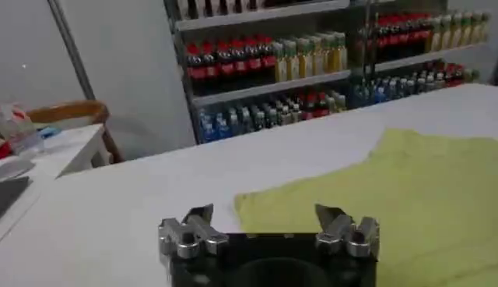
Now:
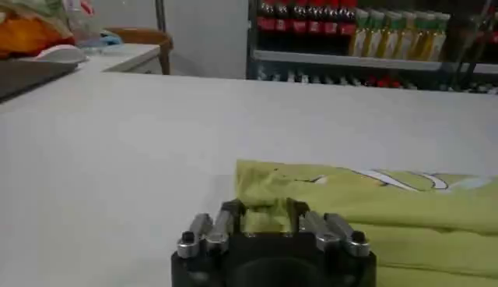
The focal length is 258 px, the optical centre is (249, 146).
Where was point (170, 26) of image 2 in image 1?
[98, 89]
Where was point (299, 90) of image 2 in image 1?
[257, 146]
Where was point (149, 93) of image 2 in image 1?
[126, 191]
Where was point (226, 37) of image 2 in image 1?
[158, 88]
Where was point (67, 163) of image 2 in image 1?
out of view
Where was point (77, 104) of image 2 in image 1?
[58, 227]
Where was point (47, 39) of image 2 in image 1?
out of view
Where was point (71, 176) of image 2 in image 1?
out of view
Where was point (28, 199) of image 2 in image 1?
out of view
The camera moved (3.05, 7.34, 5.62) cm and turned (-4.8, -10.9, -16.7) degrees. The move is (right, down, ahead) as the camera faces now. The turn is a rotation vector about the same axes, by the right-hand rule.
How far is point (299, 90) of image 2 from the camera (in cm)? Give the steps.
Same point in image 1: (257, 146)
Lens distortion: small
Corrected for the turn = (257, 146) rotated by (4.8, 10.9, 16.7) degrees = (309, 134)
Shift in y = 134 - 90 = 44 px
Pixels from centre = 134 - 146 = -12 px
Depth = (focal length * move down - pixels from centre * move ahead) / shift = (258 * 7.34 - (-12) * 5.62) / 44 = (1893.72 - (-67.44)) / 44 = 1961.16 / 44 = 44.6 cm
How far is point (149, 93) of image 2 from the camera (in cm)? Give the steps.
Same point in image 1: (126, 191)
Lens distortion: small
Corrected for the turn = (126, 191) rotated by (4.8, 10.9, 16.7) degrees = (178, 139)
Shift in y = 139 - 93 = 46 px
Pixels from centre = 139 - 146 = -7 px
Depth = (focal length * move down - pixels from centre * move ahead) / shift = (258 * 7.34 - (-7) * 5.62) / 46 = (1893.72 - (-39.34)) / 46 = 1933.06 / 46 = 42.0 cm
